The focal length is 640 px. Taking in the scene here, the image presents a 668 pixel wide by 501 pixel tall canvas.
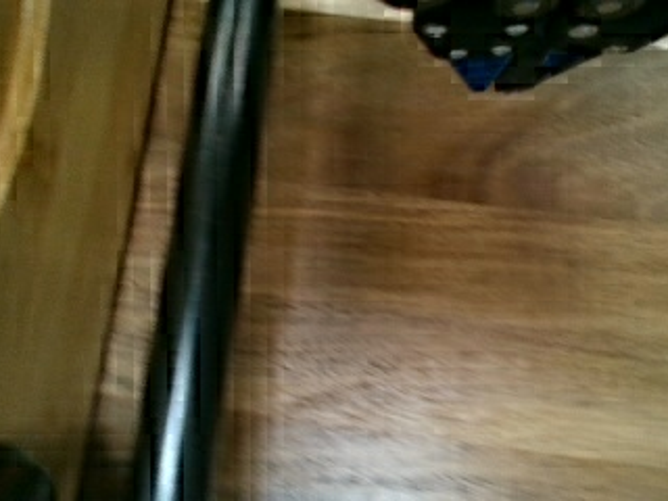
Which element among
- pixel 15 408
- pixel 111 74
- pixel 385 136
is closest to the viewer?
pixel 15 408

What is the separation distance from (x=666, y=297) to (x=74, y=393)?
20.9cm

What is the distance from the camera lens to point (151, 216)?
0.250 m

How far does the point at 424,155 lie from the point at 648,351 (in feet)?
0.358

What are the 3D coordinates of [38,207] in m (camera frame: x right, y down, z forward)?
(-0.082, -0.012, 0.184)

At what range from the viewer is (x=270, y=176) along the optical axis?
253mm

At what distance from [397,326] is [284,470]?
0.064m

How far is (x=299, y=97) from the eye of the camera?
0.848 ft

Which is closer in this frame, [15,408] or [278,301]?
[15,408]

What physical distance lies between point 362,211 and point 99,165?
94mm

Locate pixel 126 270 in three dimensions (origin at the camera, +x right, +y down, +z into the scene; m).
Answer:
(-0.077, 0.007, 0.246)

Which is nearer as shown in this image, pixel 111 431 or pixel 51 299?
pixel 51 299

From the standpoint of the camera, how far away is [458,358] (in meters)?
0.232

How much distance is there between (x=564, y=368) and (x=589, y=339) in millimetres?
14

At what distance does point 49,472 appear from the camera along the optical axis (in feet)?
0.669

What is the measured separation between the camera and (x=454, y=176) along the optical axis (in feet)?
0.811

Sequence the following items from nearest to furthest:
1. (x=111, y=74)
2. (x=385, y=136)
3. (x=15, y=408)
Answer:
(x=15, y=408)
(x=111, y=74)
(x=385, y=136)

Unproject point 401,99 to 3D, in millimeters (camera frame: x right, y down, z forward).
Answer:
(27, -60, 255)

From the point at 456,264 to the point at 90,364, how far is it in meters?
0.134

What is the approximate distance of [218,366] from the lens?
172 millimetres

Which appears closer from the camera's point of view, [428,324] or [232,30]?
[232,30]

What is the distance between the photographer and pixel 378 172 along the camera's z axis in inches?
9.84

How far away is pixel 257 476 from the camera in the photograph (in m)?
0.228
